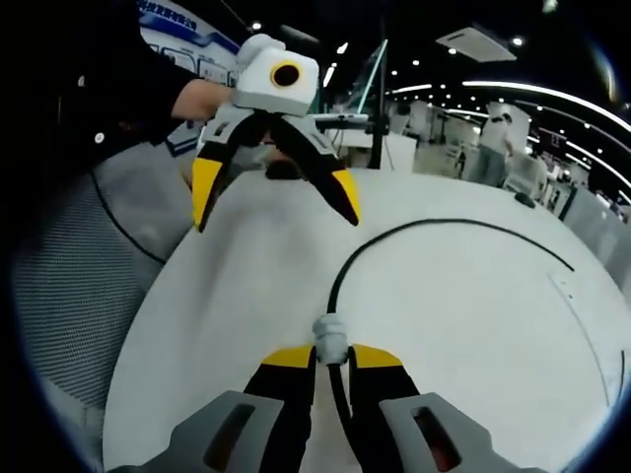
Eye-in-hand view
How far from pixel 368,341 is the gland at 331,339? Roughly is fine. Straight line: 5cm.
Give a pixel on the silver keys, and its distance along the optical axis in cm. I can't tell, because I don't see any silver keys.
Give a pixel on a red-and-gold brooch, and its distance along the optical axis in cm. I can't answer that: there isn't a red-and-gold brooch in the photo.
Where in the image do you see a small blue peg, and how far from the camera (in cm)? I don't see any small blue peg in this image.
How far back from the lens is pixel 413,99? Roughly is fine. Pixel 413,99 sits about 406cm away.
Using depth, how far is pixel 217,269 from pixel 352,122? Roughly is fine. Roughly 51cm in a straight line.
